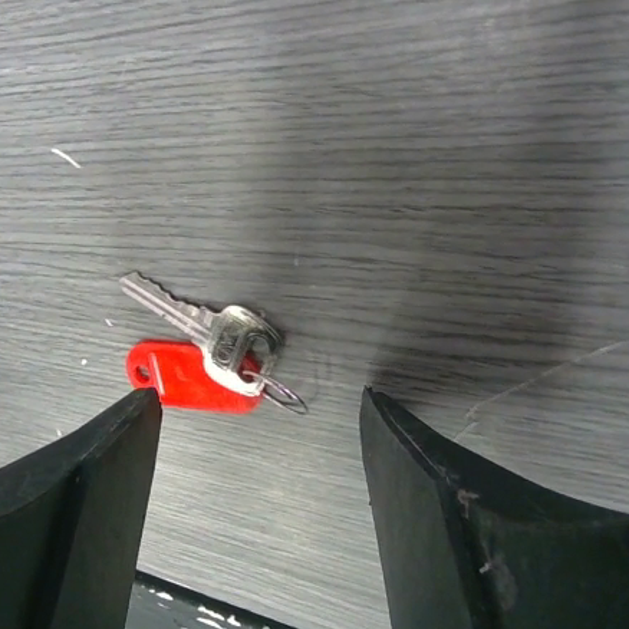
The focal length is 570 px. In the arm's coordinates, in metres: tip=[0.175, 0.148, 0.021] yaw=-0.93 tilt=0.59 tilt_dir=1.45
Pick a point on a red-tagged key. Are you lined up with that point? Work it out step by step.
Red-tagged key: at (170, 366)
Going straight down, the gripper lands at: (277, 380)
Offset right in the picture ≈ -0.035 m
Offset up in the picture ≈ -0.003 m
Picture right, in the arm's axes = (cos(yaw), sin(yaw)) = (cos(-0.93), sin(-0.93)) = (0.598, -0.802)
Picture up, in the arm's axes = (-sin(yaw), cos(yaw)) = (0.802, 0.598)
Move = offset right × picture right + offset up × picture up = -0.035 × (0.598, -0.802) + (-0.003) × (0.802, 0.598) = (-0.023, 0.026) m
Target = tip + move = (0.175, 0.148) + (-0.023, 0.026) = (0.152, 0.174) m
Distance to move = √((-0.023)² + 0.026²) = 0.035 m
Lined up (within 0.02 m)? 0.035 ≥ 0.02, so no
